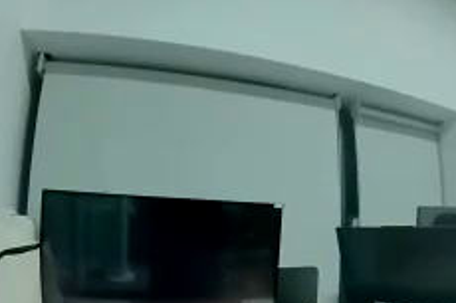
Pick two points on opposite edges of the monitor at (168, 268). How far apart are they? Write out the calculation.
Real size: about 59.5 cm
Edges: (47, 261), (277, 276)
Apparent size = sqrt((277 - 47)^2 + (276 - 261)^2) = 230 px
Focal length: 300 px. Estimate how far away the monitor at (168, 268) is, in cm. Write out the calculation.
Depth = focal length * real size / apparent size = 300 * 59.5 / 230 = 77.6 cm
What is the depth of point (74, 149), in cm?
102.5
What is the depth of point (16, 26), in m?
0.83
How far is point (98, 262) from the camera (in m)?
0.69
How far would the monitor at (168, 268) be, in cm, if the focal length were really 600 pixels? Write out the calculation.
Depth = focal length * real size / apparent size = 600 * 59.5 / 230 = 155.2 cm
